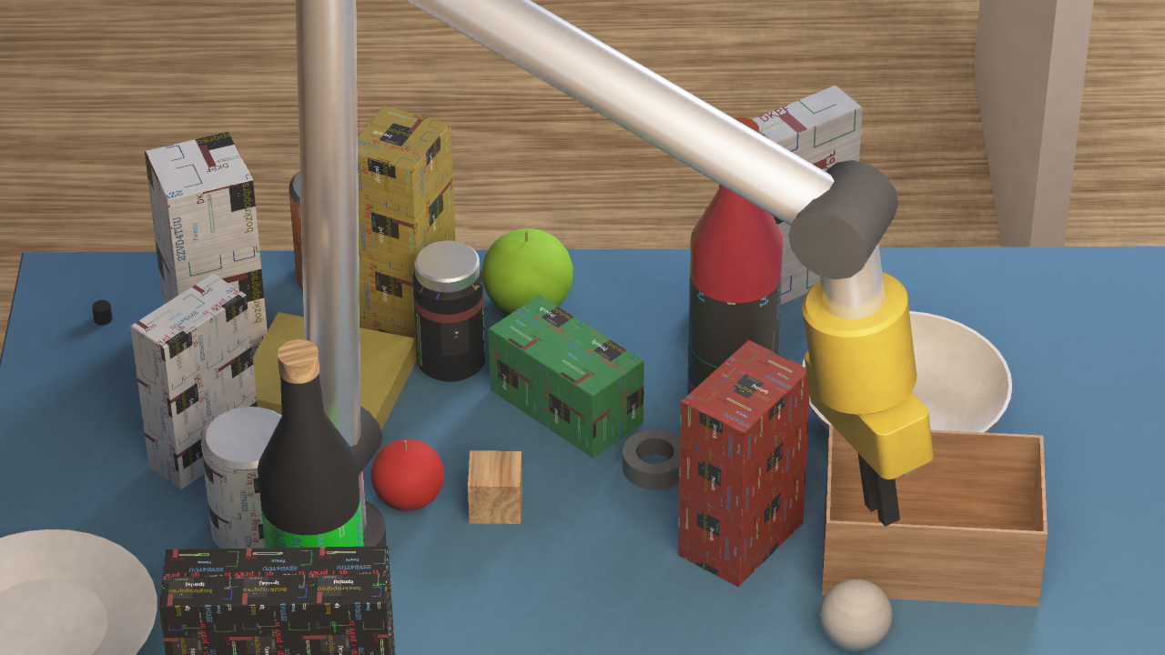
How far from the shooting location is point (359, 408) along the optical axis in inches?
98.92

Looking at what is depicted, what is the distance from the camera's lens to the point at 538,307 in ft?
9.014

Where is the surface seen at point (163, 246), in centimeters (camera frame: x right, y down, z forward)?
(-36.0, -7.0, 275.0)

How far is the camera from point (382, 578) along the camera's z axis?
2.304 m

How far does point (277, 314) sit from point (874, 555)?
0.596 m

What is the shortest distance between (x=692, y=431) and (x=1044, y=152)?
1315 millimetres

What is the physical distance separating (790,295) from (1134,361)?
30.8 cm

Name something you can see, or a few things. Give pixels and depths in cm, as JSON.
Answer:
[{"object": "bin", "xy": [945, 522], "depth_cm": 264.4}]

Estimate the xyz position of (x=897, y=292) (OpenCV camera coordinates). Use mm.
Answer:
(216, -24, 2195)

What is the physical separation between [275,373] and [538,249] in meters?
0.255

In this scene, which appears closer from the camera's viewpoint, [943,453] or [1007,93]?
[943,453]

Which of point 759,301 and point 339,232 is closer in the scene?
point 339,232

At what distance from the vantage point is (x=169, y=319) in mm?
2606

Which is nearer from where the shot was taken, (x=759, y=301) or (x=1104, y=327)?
(x=759, y=301)

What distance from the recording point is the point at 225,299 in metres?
2.624

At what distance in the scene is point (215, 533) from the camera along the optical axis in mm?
2619

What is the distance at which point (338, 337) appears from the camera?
243.9 centimetres

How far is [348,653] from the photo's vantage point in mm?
2319
